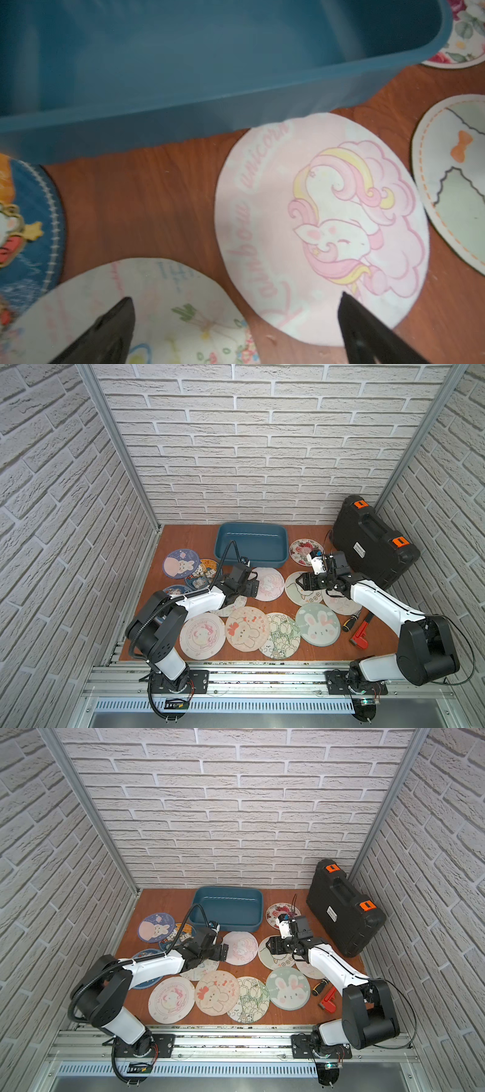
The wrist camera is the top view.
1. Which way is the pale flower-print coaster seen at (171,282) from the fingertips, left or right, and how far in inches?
left: 2 in
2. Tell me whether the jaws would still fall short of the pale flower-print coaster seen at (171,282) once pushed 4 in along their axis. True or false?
false
